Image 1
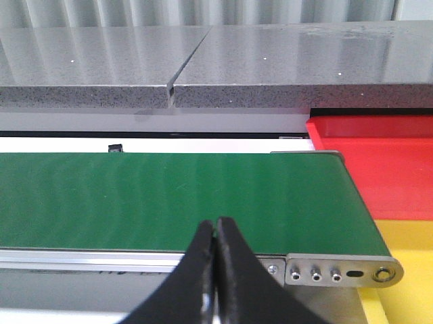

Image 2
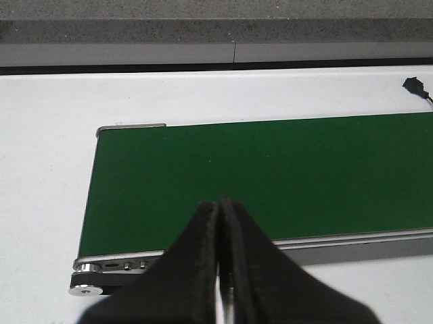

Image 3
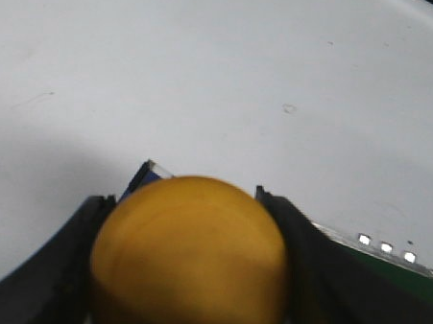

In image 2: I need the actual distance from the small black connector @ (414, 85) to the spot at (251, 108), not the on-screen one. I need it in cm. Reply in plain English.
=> Somewhere around 26.8 centimetres.
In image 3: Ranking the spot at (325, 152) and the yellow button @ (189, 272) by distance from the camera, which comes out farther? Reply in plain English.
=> The spot at (325, 152) is deeper.
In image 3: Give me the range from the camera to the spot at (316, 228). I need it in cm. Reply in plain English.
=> Roughly 10.6 centimetres.
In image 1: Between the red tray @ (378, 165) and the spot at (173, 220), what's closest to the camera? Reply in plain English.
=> I'd say the spot at (173, 220).
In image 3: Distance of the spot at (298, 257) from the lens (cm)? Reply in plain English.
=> Approximately 9.7 centimetres.
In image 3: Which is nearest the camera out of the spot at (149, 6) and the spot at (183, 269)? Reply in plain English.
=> The spot at (183, 269), it seems.
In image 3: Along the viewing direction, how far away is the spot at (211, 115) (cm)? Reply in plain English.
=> It's roughly 30.2 centimetres from the lens.
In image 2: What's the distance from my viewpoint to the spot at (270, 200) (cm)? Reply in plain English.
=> About 33.2 centimetres from the camera.
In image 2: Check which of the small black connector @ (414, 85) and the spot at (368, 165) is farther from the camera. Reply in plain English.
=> The more distant is the small black connector @ (414, 85).
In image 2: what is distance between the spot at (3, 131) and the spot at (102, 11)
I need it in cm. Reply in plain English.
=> About 22.0 centimetres, straight-line.
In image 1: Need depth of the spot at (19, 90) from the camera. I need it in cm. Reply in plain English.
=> About 54.1 centimetres.
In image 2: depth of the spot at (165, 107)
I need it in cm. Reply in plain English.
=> 50.5 centimetres from the camera.
